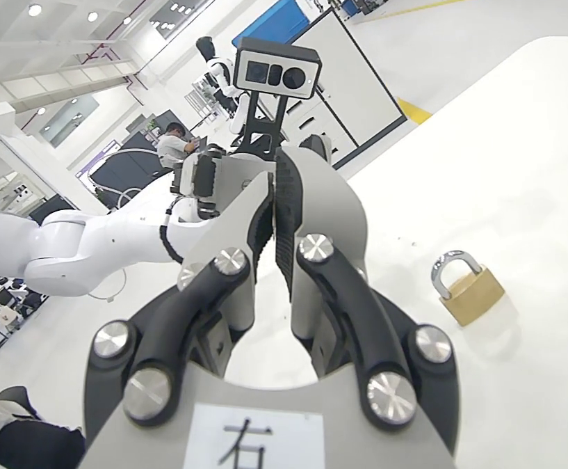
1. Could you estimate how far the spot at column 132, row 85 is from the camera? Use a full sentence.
Along the camera's viewing axis, the spot at column 132, row 85 is 601.8 centimetres out.
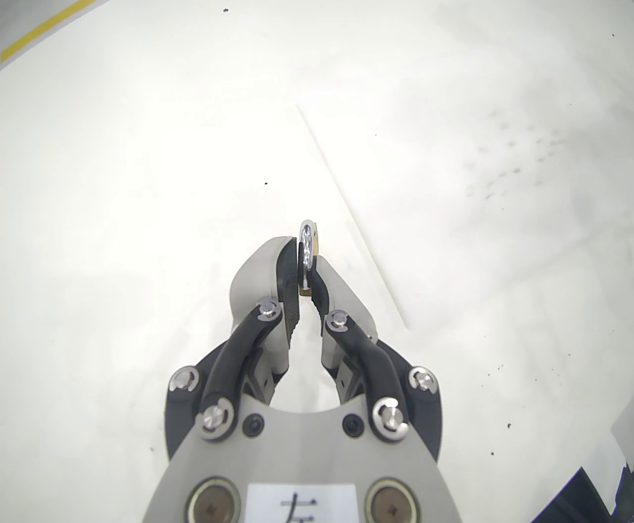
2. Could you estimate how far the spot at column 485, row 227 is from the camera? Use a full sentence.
Along the camera's viewing axis, the spot at column 485, row 227 is 18.0 centimetres out.
